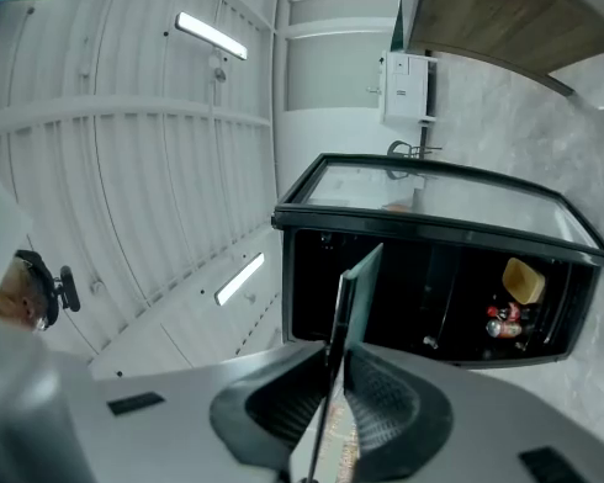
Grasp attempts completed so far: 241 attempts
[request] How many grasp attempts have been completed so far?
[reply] 241 attempts
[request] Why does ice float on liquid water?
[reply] Ice floats because it is less dense than liquid water.
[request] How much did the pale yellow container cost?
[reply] I can't tell its price from the photo.
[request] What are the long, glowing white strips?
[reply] They are lights mounted on the ceiling.
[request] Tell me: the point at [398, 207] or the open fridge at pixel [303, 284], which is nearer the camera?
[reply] the point at [398, 207]
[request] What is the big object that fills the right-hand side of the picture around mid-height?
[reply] It is a black fridge with its glass door open.
